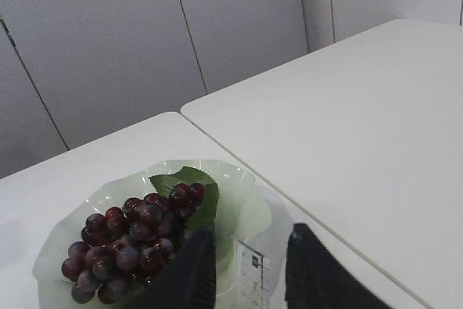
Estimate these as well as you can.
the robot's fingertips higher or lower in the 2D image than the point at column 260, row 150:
lower
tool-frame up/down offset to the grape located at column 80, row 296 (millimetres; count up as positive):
-169
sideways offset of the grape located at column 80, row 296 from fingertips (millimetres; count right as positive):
-138
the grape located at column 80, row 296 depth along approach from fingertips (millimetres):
150
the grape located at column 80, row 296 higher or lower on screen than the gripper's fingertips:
lower
